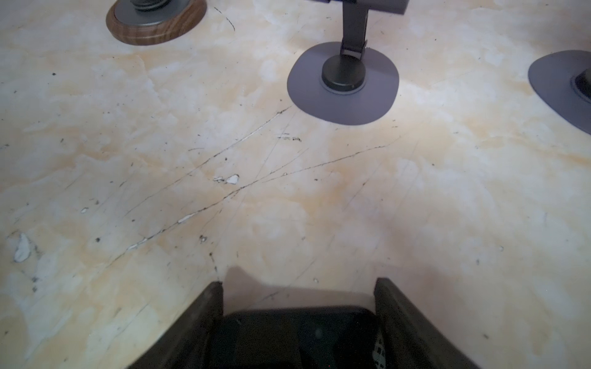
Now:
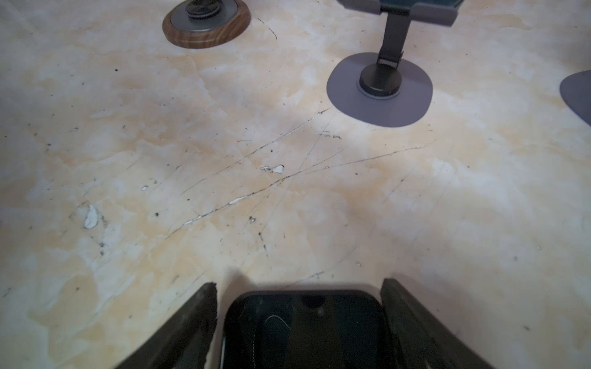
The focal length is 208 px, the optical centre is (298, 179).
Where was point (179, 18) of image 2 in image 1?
[124, 11]
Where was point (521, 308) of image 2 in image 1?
[481, 316]
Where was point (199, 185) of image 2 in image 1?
[145, 203]
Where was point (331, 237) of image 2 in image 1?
[287, 253]
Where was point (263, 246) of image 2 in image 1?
[214, 268]
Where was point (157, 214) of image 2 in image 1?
[98, 239]
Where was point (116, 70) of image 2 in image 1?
[54, 74]
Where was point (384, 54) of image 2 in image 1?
[347, 44]
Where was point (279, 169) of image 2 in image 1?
[233, 179]
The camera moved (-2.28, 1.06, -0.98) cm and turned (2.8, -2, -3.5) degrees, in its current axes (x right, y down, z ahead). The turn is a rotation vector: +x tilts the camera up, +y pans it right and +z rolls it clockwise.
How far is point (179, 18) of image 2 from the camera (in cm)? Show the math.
Same point in image 1: (124, 11)
Lens distortion: small, but non-square pixels can throw off triangulation
Depth by eye ≈ 21.9 cm
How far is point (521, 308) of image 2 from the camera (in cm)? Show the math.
Same point in image 1: (481, 316)
Lens distortion: small, but non-square pixels can throw off triangulation
Depth by eye ≈ 9.8 cm
